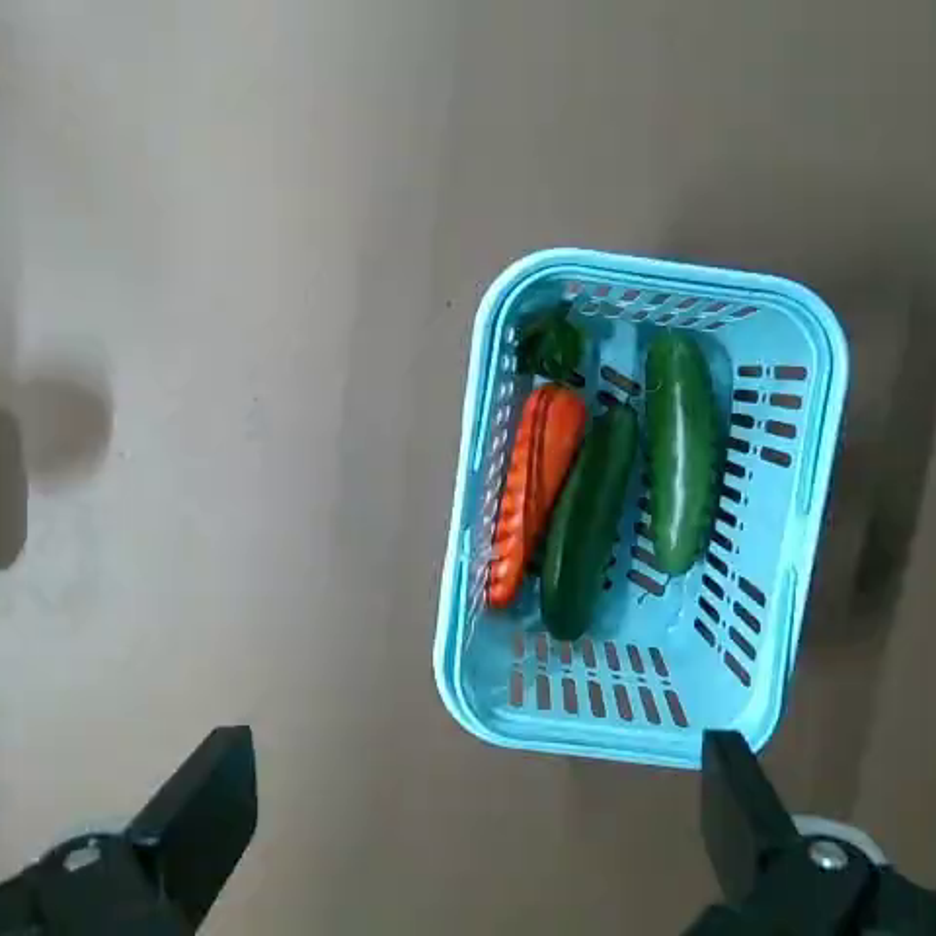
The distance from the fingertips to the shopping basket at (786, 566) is 12 in.
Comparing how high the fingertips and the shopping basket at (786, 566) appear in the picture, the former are lower.
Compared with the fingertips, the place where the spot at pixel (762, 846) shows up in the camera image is lower.
